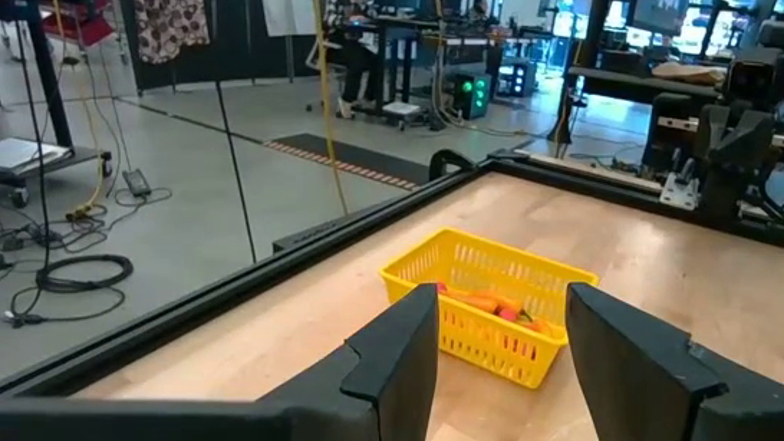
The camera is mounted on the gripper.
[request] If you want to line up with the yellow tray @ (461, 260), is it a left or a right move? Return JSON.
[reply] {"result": "left"}
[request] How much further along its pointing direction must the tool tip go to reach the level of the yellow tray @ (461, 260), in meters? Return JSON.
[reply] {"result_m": 0.308}
